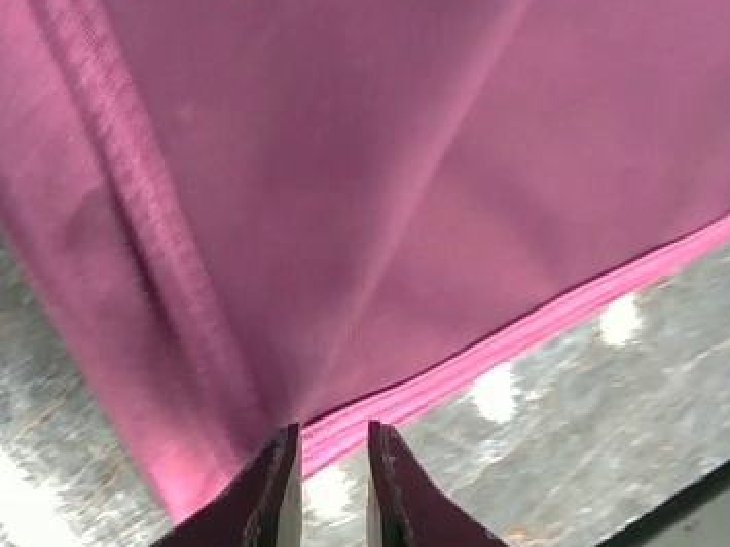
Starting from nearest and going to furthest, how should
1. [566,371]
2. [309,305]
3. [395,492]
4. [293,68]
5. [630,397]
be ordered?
[395,492] → [293,68] → [309,305] → [566,371] → [630,397]

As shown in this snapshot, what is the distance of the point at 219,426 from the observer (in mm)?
160

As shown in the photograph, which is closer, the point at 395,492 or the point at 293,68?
the point at 395,492

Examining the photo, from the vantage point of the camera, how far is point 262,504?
0.10 metres

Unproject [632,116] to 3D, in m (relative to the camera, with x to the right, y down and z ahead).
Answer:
(0.059, -0.035, 0.184)

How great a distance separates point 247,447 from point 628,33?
11.7 centimetres

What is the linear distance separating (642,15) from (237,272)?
0.326 ft

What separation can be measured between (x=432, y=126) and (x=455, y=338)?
55 millimetres

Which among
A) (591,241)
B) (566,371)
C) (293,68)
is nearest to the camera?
(293,68)

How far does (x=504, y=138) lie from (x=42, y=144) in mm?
92

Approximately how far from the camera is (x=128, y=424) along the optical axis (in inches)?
5.93

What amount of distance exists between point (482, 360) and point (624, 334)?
55mm

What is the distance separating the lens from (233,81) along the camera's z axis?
0.13 meters

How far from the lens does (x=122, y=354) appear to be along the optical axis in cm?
14.2

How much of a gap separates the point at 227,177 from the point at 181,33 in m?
0.03

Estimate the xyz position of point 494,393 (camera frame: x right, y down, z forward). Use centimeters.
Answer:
(3.4, 3.2, 21.2)

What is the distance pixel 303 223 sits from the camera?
151 mm

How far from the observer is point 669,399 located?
263 mm

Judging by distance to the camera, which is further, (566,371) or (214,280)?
(566,371)

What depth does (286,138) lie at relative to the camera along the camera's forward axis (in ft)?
0.46

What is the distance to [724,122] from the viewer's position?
0.665ft

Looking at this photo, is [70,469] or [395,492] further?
[70,469]

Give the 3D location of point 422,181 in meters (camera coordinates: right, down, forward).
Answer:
(0.011, -0.018, 0.162)
